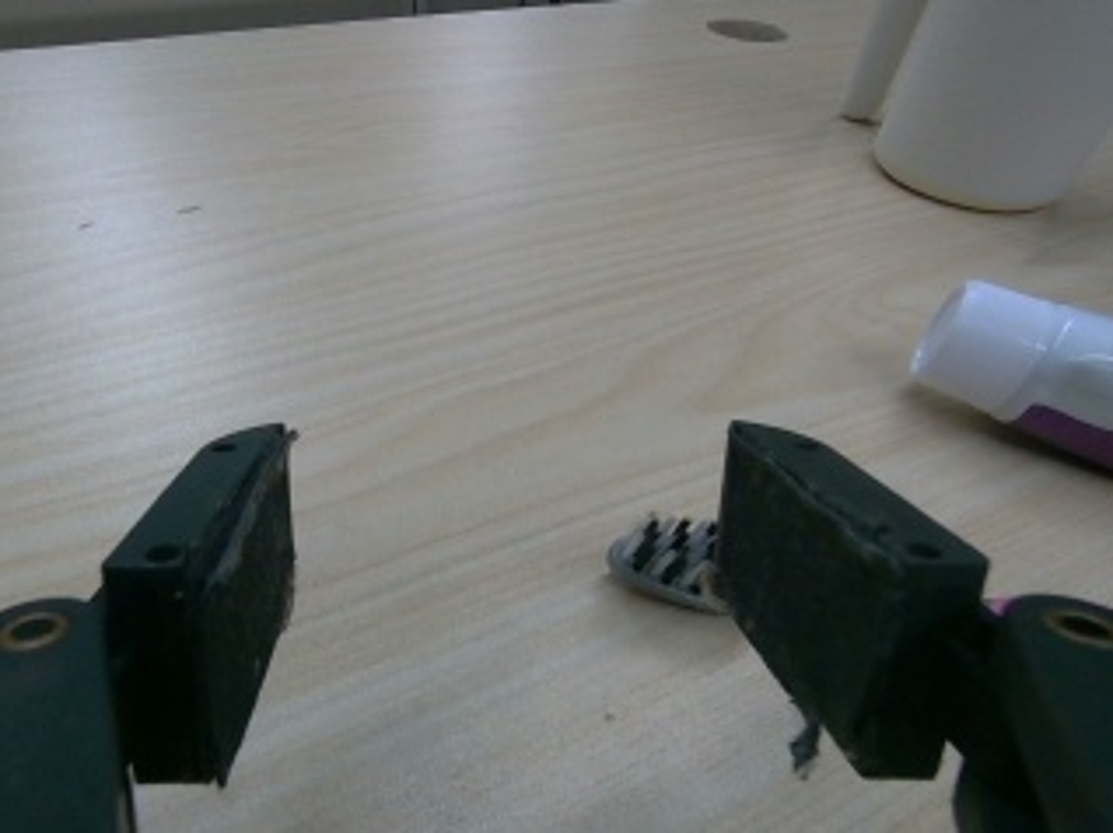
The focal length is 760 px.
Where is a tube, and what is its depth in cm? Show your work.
Position in the image: (1069, 372)
Edge pixels: (1045, 438), (1097, 312)
Span in pixels = sqrt((1097 - 1045)^2 + (438 - 312)^2) = 136 px
Real span ≈ 3.0 cm
Distance = focal length * real span / span in pixels = 760 * 3.0 / 136 = 16.8 cm
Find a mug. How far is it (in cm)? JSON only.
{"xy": [1023, 71], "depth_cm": 24.9}
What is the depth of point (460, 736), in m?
0.125
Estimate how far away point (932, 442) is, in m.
0.185
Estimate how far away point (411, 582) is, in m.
0.148
